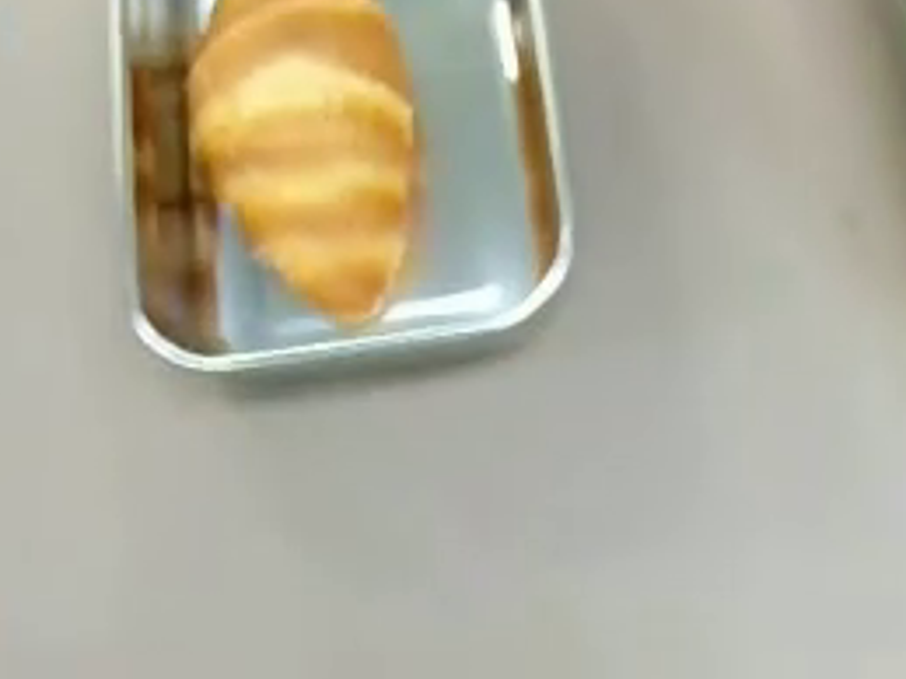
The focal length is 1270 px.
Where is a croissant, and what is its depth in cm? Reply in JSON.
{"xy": [299, 89], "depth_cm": 33.9}
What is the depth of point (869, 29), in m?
0.385
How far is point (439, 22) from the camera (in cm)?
40.4
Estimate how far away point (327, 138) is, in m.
0.338
